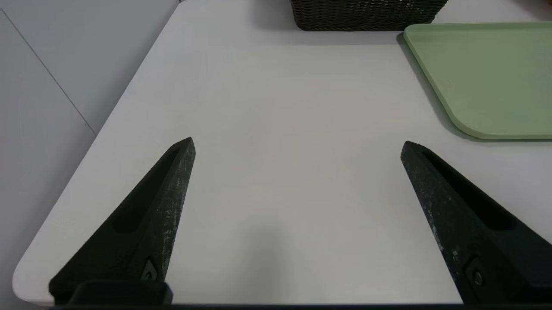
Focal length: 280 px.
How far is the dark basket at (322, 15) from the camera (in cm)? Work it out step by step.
Actual size ≈ 23.4 cm
Edges: (294, 15), (434, 15)
Size in the image = 434 - 294 = 140 px
Depth = focal length · actual size / size in the image = 280 · 23.4 / 140 = 46.8 cm
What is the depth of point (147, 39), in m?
0.485
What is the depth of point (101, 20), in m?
0.365
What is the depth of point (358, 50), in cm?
44.5
